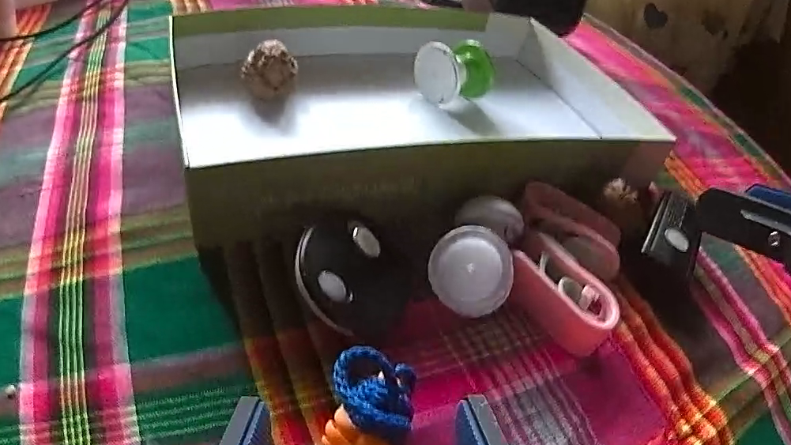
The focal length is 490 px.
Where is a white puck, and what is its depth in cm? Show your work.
Position in the image: (471, 271)
Edge pixels: (435, 245), (508, 295)
Span in the image = sqrt((508 - 435)^2 + (295 - 245)^2) = 88 px
True span ≈ 2.9 cm
Distance from the camera = focal length * true span / span in the image = 490 * 2.9 / 88 = 16.1 cm
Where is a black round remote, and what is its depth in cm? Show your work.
Position in the image: (347, 269)
Edge pixels: (299, 238), (401, 317)
Span in the image = sqrt((401 - 299)^2 + (317 - 238)^2) = 129 px
True span ≈ 3.8 cm
Distance from the camera = focal length * true span / span in the image = 490 * 3.8 / 129 = 14.4 cm
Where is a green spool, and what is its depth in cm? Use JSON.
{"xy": [453, 72], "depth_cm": 23.3}
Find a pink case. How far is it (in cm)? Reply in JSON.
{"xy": [568, 285], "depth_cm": 16.4}
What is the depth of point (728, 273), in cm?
20.9
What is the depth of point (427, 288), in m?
0.170
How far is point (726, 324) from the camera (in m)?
0.184
